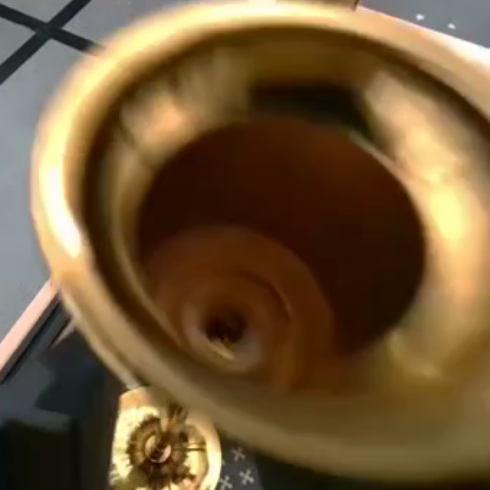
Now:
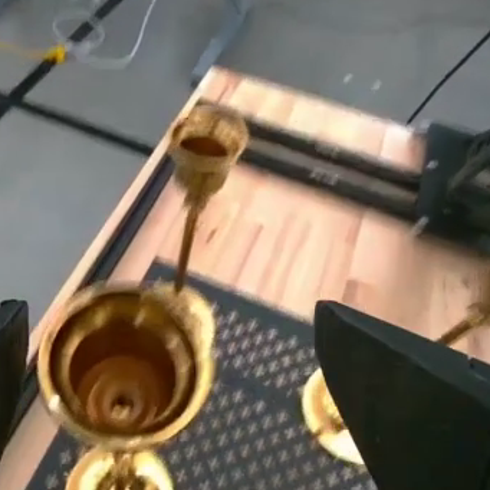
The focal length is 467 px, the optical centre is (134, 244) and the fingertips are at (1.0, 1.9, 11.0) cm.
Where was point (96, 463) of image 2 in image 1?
[131, 408]
